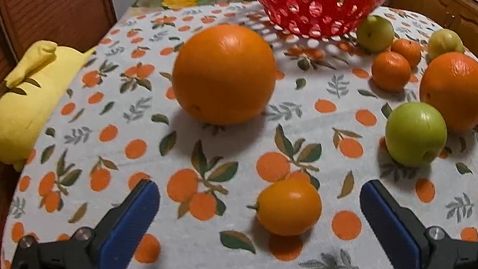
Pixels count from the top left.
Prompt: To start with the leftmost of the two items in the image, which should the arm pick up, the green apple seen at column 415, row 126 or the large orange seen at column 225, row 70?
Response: the large orange

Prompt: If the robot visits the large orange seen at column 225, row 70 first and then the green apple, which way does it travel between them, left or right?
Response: right

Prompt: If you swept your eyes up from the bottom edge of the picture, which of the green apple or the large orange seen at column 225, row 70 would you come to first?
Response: the green apple

